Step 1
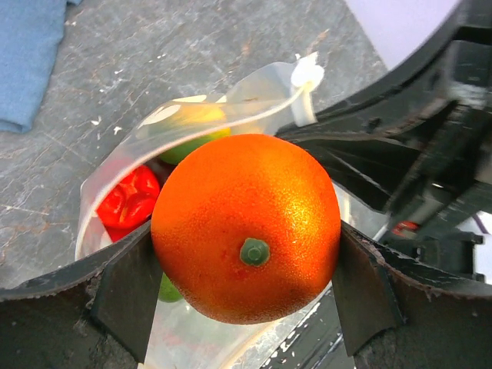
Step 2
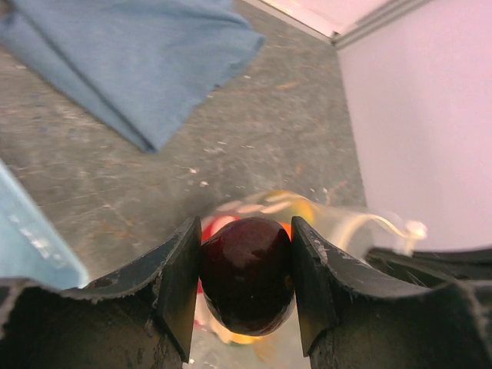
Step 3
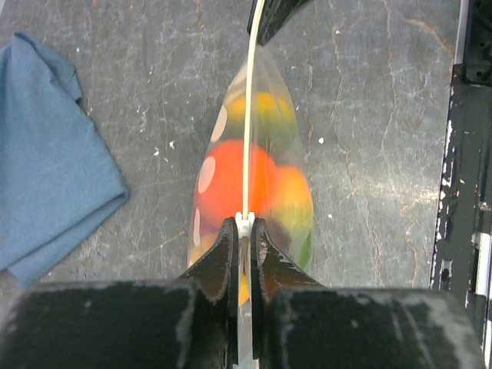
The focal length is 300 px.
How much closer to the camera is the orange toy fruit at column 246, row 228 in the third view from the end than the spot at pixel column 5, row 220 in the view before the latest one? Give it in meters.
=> 0.172 meters
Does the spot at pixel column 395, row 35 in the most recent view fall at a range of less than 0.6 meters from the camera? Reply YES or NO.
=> YES
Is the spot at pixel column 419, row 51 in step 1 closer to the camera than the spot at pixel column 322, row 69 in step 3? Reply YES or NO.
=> YES
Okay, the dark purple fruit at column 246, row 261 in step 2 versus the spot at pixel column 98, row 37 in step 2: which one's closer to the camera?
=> The dark purple fruit at column 246, row 261 in step 2
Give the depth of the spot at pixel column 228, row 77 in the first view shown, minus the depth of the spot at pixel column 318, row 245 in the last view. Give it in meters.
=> 0.070 meters
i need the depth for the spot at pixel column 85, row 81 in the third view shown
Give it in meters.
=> 0.451 meters
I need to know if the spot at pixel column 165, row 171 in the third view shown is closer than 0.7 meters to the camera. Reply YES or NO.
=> YES
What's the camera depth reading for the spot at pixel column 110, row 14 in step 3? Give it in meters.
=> 0.466 meters
